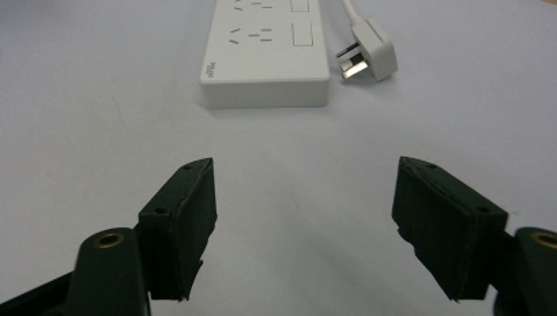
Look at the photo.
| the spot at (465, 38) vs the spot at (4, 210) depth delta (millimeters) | 82 |
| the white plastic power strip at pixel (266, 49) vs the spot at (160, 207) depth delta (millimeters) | 139 |
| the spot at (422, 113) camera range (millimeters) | 205 |
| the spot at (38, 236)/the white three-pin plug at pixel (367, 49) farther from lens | white three-pin plug at pixel (367, 49) |
